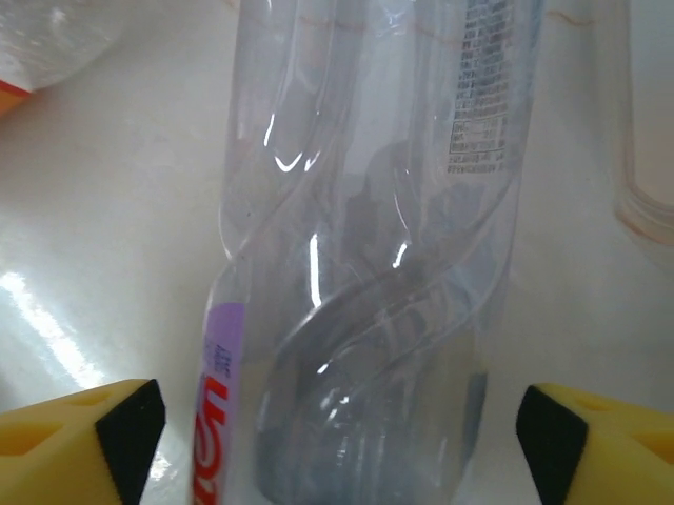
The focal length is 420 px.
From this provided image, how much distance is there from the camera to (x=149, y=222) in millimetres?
108

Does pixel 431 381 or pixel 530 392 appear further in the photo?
pixel 431 381

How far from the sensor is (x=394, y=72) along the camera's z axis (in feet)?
0.353

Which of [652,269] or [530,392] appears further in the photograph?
[652,269]

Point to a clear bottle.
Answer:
(369, 210)

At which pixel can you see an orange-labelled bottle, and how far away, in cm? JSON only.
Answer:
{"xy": [42, 53], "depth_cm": 10.3}

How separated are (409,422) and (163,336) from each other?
0.070 meters

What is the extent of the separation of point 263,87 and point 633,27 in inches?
3.93

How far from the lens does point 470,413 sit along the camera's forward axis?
0.115 m

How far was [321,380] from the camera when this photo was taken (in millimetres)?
108

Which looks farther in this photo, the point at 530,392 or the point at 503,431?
the point at 503,431

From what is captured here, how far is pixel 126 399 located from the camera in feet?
0.262

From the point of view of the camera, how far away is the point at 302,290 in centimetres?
10.7

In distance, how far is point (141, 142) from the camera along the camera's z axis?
0.106 metres

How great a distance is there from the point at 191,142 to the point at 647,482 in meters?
0.112

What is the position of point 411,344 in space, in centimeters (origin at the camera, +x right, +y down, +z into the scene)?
(2.0, 2.4, 10.9)

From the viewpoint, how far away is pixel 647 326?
0.117m

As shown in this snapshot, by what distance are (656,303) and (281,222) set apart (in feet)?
0.356

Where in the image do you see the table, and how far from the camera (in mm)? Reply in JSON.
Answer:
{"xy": [105, 263], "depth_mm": 108}

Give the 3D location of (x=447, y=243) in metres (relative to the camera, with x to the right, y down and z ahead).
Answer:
(0.030, -0.002, 0.111)
